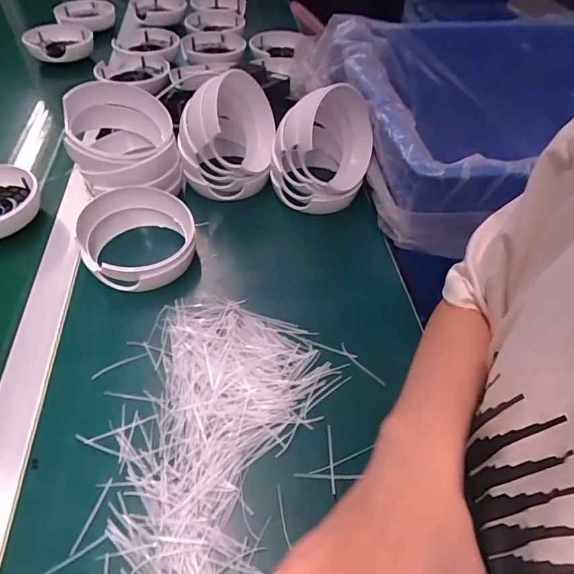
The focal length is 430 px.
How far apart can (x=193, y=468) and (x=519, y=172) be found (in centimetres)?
40.8

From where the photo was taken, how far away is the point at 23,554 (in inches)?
11.39

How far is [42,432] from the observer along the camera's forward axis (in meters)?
0.343

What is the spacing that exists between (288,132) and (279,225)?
4.22 inches

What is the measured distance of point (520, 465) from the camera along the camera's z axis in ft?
0.813

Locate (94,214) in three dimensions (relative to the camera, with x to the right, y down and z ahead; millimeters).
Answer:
(-212, -80, 479)

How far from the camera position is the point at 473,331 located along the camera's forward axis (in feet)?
1.092

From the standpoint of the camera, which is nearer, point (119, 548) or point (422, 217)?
point (119, 548)

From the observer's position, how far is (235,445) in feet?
1.126

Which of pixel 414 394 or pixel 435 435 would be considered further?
pixel 414 394

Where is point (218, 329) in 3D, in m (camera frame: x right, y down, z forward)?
(-0.065, 0.041, 0.414)

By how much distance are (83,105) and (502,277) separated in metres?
0.503

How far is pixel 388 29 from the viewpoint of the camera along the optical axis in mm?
723

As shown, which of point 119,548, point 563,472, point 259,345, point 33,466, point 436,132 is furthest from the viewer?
point 436,132

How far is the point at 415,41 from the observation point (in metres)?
0.758

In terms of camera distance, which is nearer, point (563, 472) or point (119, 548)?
point (563, 472)

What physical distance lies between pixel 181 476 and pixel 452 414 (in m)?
0.201

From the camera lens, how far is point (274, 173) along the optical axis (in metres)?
0.547

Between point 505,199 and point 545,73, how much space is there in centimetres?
53.2

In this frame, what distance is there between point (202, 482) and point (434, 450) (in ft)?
0.560

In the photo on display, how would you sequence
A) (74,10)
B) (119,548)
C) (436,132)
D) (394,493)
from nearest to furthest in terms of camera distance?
(394,493) < (119,548) < (436,132) < (74,10)

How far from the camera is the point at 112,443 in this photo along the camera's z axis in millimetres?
342

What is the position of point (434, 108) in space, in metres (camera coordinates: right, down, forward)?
(0.268, -0.324, 0.789)
